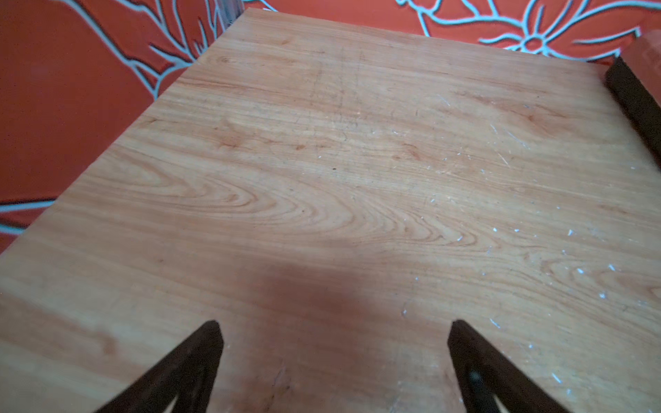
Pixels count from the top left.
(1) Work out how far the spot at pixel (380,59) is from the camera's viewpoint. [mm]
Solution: About 320 mm.
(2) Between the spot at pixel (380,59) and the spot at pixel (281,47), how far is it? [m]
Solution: About 0.143 m.
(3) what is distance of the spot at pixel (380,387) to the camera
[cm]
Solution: About 13.7 cm.
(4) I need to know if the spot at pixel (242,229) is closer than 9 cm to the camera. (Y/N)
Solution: N.
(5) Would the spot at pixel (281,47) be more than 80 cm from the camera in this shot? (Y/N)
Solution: N.
